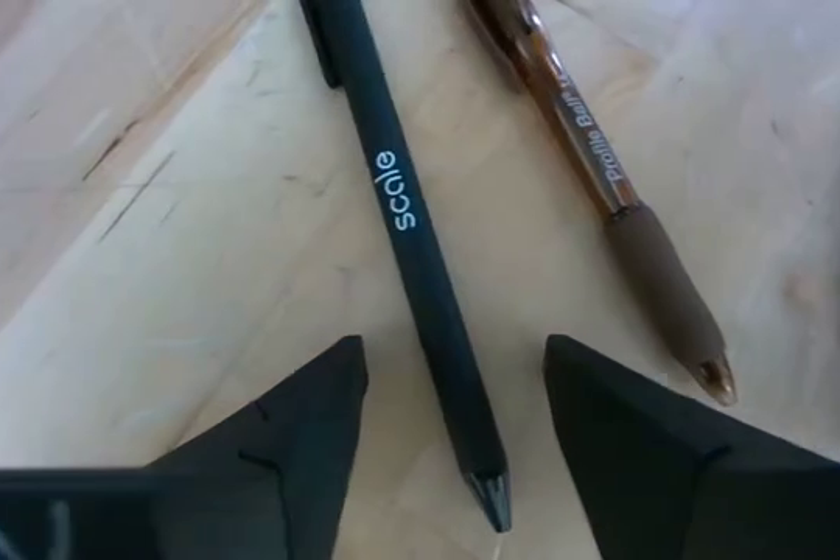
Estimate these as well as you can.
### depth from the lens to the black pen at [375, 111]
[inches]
Somewhere near 3.9 in.

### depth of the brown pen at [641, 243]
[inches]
Somewhere near 3.7 in.

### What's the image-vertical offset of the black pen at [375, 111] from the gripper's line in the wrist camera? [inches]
I'd say 2.0 in up.

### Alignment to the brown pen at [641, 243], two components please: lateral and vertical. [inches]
Slide 1.3 in right and 1.1 in up.

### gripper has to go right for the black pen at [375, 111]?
No.

